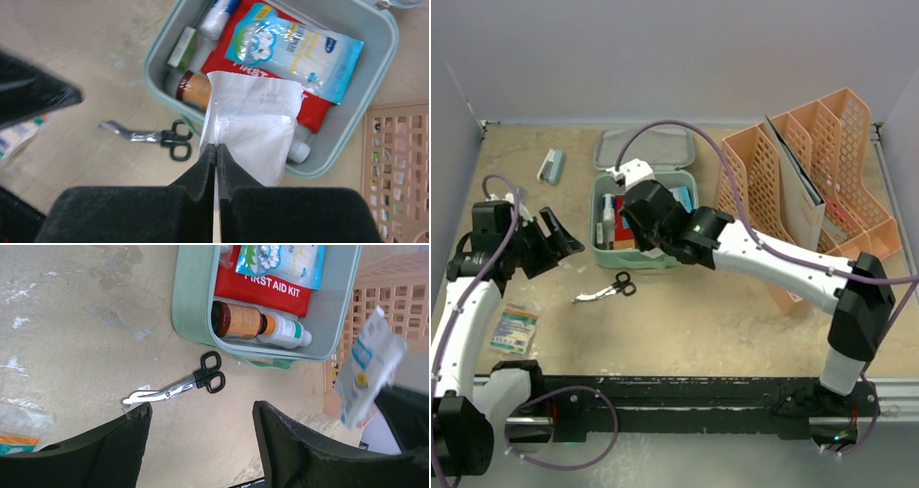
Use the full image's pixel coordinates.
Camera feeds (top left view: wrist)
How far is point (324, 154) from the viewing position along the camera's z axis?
0.269 m

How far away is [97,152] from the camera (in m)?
0.337

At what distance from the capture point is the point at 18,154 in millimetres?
338

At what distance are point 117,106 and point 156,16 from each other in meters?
0.152

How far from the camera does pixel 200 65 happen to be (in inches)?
12.83

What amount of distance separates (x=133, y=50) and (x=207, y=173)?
0.310 m

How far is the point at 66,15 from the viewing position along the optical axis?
1.115ft

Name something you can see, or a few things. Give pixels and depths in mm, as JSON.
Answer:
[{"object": "white sachet", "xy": [253, 116], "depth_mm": 173}, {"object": "blue swab bag", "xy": [293, 50], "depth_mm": 299}]

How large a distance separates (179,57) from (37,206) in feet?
1.042

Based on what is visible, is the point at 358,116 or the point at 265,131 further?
the point at 358,116

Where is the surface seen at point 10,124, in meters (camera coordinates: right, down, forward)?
(-0.133, -0.001, 0.139)

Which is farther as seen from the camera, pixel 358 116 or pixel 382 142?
pixel 382 142

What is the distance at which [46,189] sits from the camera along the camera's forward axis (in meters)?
0.337

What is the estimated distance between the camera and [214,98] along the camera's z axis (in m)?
0.169

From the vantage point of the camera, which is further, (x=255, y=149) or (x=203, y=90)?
(x=203, y=90)

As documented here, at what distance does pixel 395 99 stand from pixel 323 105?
13.0 cm

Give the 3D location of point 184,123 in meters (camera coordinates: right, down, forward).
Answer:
(-0.052, -0.002, 0.336)

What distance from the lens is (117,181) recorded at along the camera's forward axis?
0.337 m
